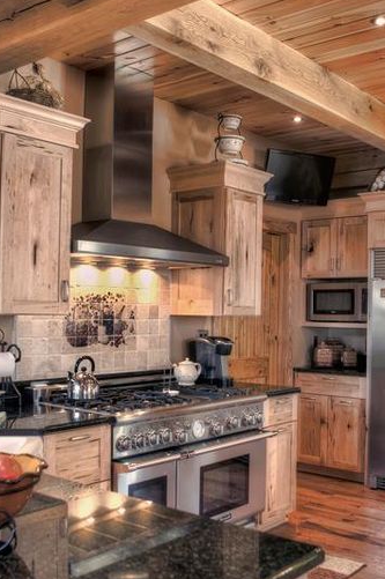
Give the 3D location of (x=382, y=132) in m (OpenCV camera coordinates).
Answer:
(1.29, -1.07, 4.52)

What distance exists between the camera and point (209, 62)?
3246 mm

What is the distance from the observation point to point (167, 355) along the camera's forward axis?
447 cm

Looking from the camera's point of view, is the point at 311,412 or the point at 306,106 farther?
the point at 311,412

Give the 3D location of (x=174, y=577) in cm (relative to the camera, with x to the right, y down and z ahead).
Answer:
(-4, 56, 127)

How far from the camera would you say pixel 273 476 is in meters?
4.10

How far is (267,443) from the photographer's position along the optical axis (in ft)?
13.2

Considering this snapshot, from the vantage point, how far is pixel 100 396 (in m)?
3.62

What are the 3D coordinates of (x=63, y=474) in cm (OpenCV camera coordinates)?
(-57, 81, 292)

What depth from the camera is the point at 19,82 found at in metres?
3.55

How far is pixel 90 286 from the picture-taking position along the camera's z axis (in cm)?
398

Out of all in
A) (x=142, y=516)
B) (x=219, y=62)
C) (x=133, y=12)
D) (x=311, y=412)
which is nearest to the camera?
(x=142, y=516)

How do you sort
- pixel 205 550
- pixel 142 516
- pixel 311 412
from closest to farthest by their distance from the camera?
pixel 205 550 < pixel 142 516 < pixel 311 412

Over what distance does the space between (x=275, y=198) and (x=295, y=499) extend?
2457mm

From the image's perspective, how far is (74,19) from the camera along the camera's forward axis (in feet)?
8.69

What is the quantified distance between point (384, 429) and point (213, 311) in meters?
1.84

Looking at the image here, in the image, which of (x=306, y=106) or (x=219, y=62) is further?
(x=306, y=106)

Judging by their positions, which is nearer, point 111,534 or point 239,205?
point 111,534

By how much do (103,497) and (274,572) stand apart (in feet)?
2.28

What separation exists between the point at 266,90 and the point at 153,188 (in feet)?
3.60

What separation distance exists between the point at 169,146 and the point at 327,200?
6.07 feet

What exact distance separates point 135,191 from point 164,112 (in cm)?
87

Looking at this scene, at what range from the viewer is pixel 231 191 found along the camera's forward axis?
4.32 meters
